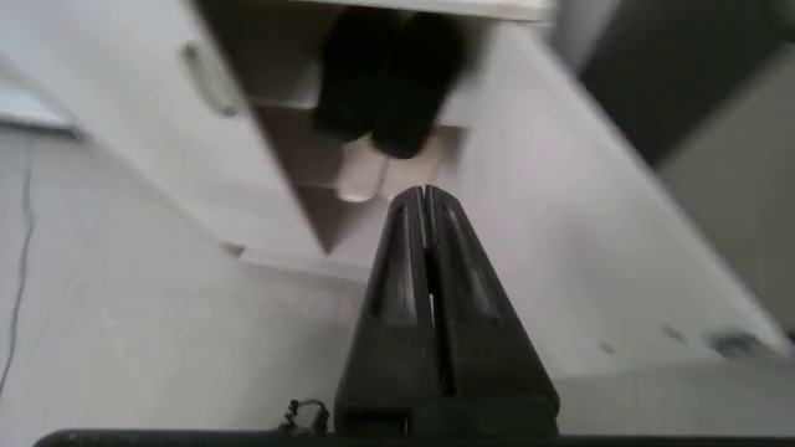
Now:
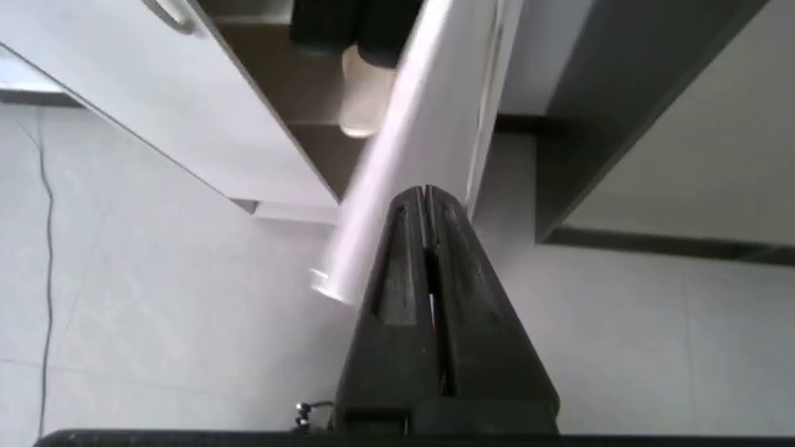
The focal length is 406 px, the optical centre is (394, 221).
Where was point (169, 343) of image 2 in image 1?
[138, 384]
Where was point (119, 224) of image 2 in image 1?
[100, 259]
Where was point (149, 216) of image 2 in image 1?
[132, 254]
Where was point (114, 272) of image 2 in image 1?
[88, 308]
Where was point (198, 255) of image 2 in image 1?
[178, 296]
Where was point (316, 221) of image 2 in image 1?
[301, 270]
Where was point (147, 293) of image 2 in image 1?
[120, 332]
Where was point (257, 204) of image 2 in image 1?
[243, 250]
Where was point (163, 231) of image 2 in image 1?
[145, 270]
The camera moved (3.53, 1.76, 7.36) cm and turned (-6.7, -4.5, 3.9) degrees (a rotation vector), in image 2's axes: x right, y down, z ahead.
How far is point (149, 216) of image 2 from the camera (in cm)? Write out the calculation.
In image 1: (132, 254)
Lens distortion: small
With the camera's turn undone = (132, 254) rotated by (6.7, 4.5, -3.9) degrees = (177, 222)
Disparity in x = 177 - 149 = 28 px
Pixels from centre = 177 - 394 = -217 px
Depth = (focal length * move right - pixels from centre * move ahead) / disparity = (406 * 3.53 - (-217) * 7.36) / 28 = (1433.18 - (-1597.12)) / 28 = 3030.3 / 28 = 108.2 cm
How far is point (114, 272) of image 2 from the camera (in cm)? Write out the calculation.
In image 1: (88, 308)
Lens distortion: small
With the camera's turn undone = (88, 308) rotated by (6.7, 4.5, -3.9) degrees = (145, 274)
Disparity in x = 145 - 114 = 31 px
Pixels from centre = 145 - 394 = -249 px
Depth = (focal length * move right - pixels from centre * move ahead) / disparity = (406 * 3.53 - (-249) * 7.36) / 31 = (1433.18 - (-1832.64)) / 31 = 3265.82 / 31 = 105.3 cm
